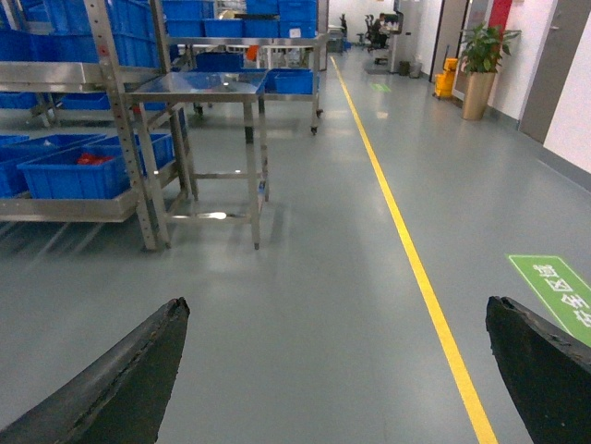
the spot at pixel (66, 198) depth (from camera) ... 1.61m.
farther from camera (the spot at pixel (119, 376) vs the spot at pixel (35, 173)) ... The spot at pixel (35, 173).
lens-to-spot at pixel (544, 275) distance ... 1.77m.
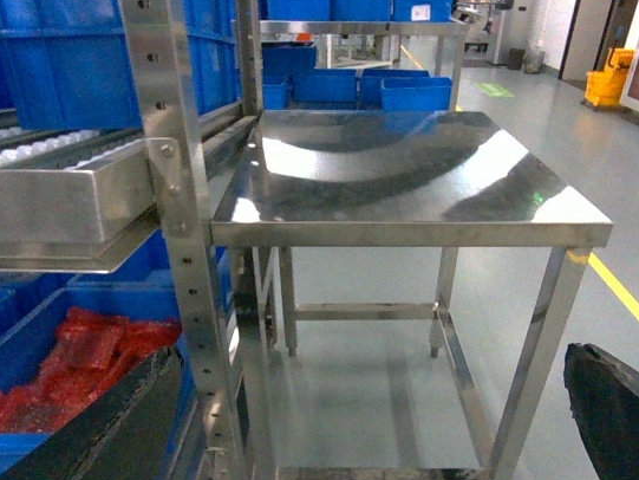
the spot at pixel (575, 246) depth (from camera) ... 0.64m.
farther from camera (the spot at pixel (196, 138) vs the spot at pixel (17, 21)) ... The spot at pixel (17, 21).
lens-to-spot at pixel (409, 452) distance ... 1.21m.
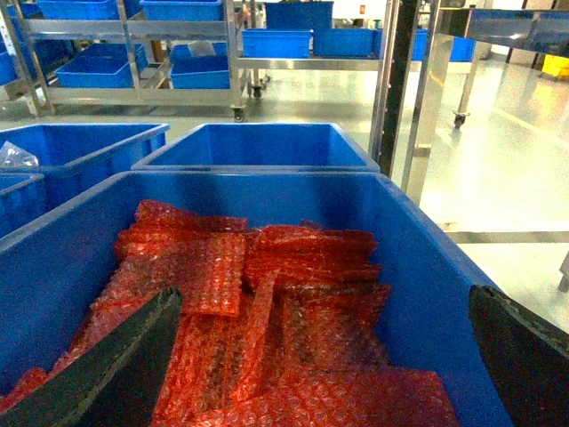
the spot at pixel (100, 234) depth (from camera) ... 0.38m.
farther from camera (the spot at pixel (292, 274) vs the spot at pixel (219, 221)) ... The spot at pixel (219, 221).
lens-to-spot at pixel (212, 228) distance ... 0.44m.
